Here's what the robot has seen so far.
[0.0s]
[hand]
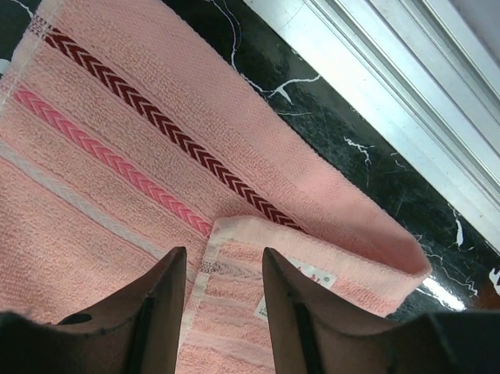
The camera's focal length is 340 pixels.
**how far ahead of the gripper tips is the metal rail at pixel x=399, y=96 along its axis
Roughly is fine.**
Around 6 cm to go.

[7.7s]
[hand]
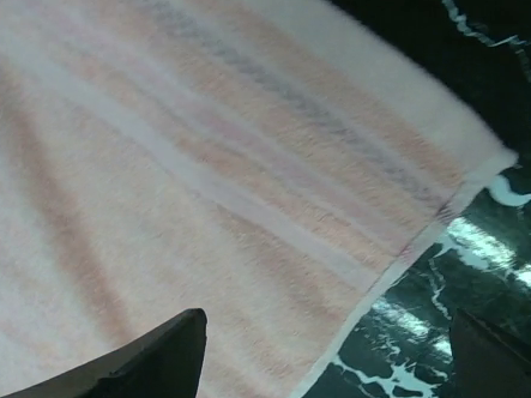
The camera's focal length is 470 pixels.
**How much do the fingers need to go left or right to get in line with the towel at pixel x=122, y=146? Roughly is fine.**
Around 10 cm left.

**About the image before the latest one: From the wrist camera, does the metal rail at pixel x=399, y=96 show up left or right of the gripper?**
For the metal rail at pixel x=399, y=96, it's right.

